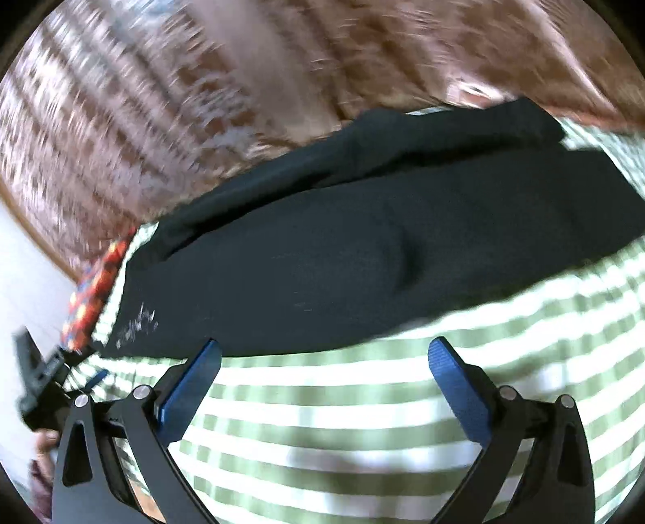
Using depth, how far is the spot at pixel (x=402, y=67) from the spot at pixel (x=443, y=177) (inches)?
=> ~10.3 inches
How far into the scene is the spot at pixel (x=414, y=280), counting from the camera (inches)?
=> I'd estimate 6.3 inches.
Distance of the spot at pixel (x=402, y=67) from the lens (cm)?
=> 30.4 centimetres.
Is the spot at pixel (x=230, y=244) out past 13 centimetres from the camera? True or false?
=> True.
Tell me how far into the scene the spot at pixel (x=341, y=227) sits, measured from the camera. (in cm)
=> I'd say 22.3 centimetres.
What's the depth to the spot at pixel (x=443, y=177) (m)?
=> 0.208 metres, roughly.
